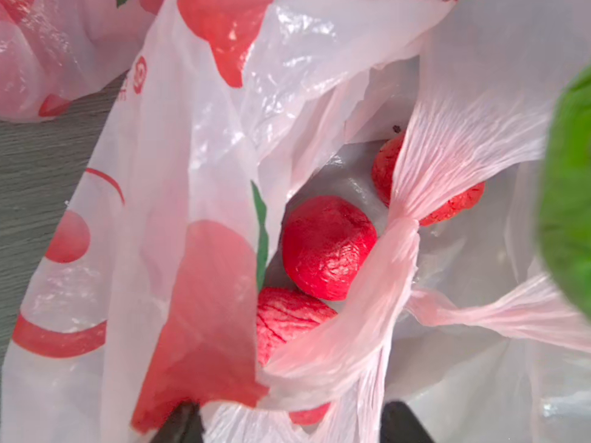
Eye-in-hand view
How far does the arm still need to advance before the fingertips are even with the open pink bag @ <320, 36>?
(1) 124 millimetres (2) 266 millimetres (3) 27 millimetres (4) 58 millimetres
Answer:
4
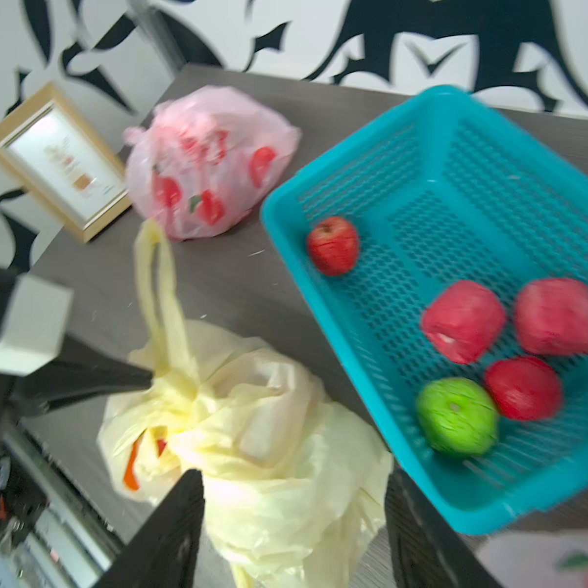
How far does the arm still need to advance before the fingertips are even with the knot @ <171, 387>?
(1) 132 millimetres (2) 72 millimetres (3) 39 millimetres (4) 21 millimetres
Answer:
1
